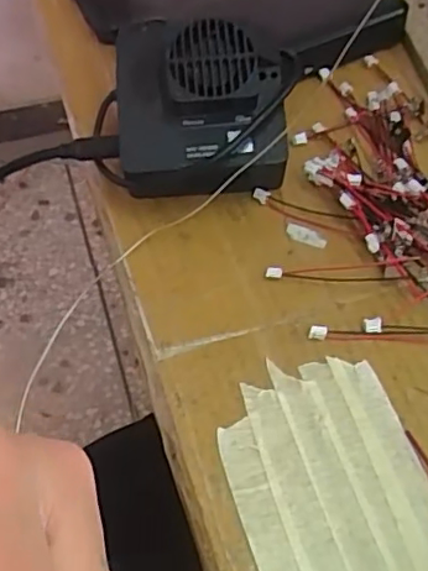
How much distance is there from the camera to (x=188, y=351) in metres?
0.291

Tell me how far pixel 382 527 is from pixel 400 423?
0.043 meters

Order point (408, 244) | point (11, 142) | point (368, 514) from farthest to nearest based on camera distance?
point (11, 142), point (408, 244), point (368, 514)

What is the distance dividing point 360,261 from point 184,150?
0.094 m

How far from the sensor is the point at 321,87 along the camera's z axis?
1.321 ft

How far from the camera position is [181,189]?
338 millimetres

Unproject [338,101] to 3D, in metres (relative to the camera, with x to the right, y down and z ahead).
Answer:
(0.070, -0.103, 0.392)

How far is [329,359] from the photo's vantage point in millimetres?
285

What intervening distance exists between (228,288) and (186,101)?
0.281 ft

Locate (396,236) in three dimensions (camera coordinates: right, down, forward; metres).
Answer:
(0.082, -0.022, 0.308)

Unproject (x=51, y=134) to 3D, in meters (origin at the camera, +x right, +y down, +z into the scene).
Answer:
(-0.357, -0.331, 1.542)

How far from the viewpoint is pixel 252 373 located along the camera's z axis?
0.283 metres

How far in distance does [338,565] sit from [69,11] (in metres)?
0.371

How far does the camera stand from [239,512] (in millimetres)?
246

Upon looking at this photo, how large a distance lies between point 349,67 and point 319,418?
0.231 metres

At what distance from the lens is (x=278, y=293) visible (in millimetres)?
308

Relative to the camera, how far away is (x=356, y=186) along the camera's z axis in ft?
1.093

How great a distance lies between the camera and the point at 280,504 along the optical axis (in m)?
0.246

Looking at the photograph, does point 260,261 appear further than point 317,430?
Yes

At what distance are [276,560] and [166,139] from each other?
0.188 meters

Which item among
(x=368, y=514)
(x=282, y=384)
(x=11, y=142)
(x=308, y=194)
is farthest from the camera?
(x=11, y=142)

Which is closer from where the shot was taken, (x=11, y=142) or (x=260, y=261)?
(x=260, y=261)

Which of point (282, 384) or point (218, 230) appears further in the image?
point (218, 230)
